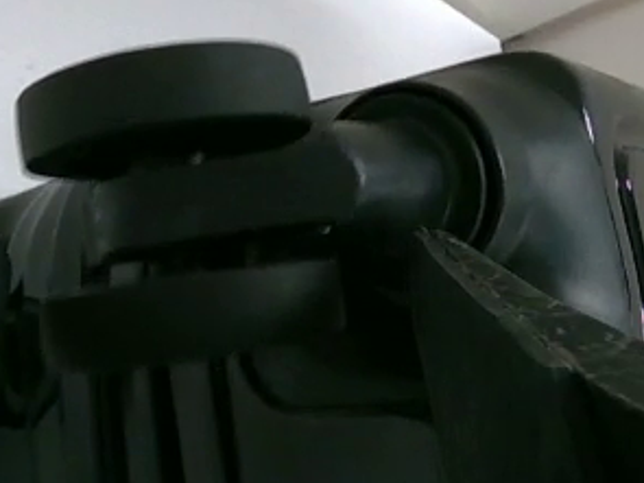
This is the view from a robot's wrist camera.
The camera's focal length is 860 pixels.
Q: What's the front-to-back distance from the spot at pixel (x=188, y=105) to the spot at pixel (x=481, y=134), relative to the camera? No need to be exact.
A: Close to 2 inches.
Q: What's the front-to-back distance from the black caster wheel near (x=167, y=110) to the spot at pixel (x=555, y=186), relative to the camera? No need to be exact.
A: Close to 3 inches.
Q: What's the front-to-back distance from the spot at pixel (x=463, y=307) to the spot at pixel (x=116, y=215), relative to the camera? No need to be exact.
A: Close to 1 inch.
